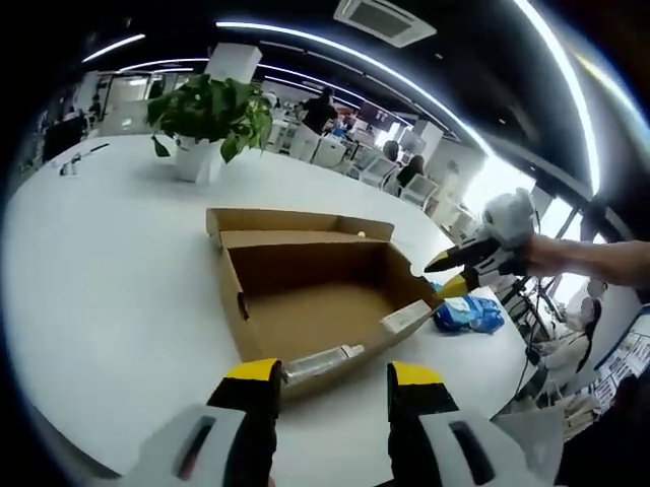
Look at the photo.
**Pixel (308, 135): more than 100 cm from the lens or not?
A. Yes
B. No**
A. Yes

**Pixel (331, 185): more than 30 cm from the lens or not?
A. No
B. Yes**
B. Yes

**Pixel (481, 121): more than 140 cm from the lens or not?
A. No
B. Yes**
B. Yes

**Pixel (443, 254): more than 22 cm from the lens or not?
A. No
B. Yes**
B. Yes

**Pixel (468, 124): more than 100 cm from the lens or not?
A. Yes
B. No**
A. Yes

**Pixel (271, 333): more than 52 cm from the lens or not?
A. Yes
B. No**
B. No

